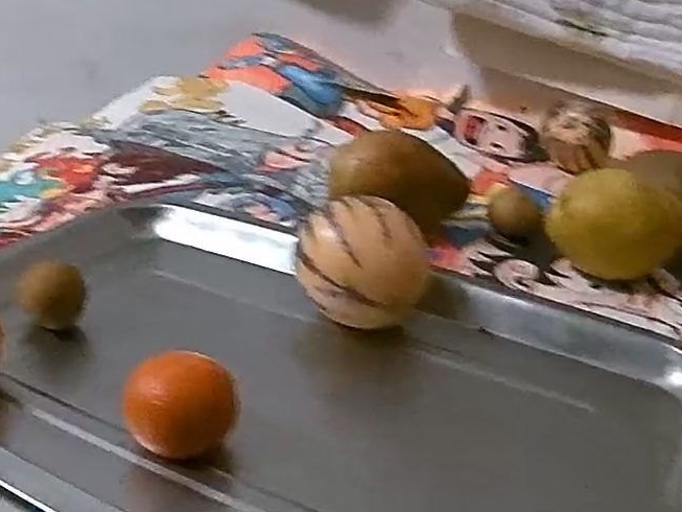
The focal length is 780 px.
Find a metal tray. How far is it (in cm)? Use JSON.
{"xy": [415, 499], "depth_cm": 22.8}
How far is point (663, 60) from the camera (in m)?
0.50
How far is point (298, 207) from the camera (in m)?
0.41
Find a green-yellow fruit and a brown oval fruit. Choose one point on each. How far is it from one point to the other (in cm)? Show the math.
Green-yellow fruit: at (617, 227), depth ≈ 34.0 cm
Brown oval fruit: at (49, 287), depth ≈ 28.0 cm
Gap in the image plane ≈ 23.8 cm
Depth gap = 34.0 - 28.0 = 6.0 cm
Distance = √(gap in the image plane² + depth gap²) = √(23.8² + 6.0²) = 24.5 cm
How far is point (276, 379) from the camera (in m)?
0.28
